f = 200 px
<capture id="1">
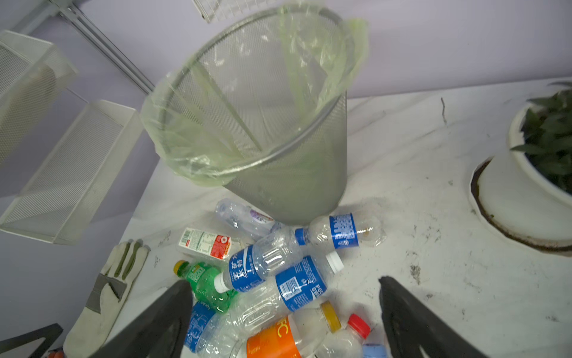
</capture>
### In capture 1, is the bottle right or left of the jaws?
Left.

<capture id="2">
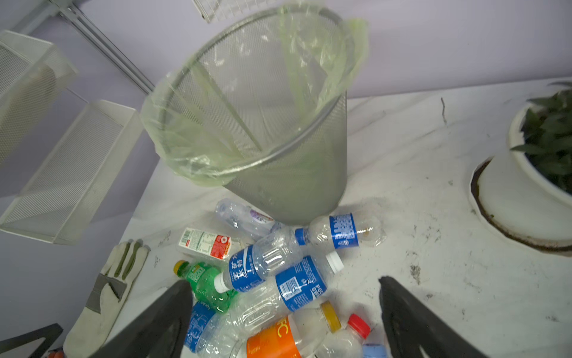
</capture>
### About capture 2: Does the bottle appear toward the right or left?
Left.

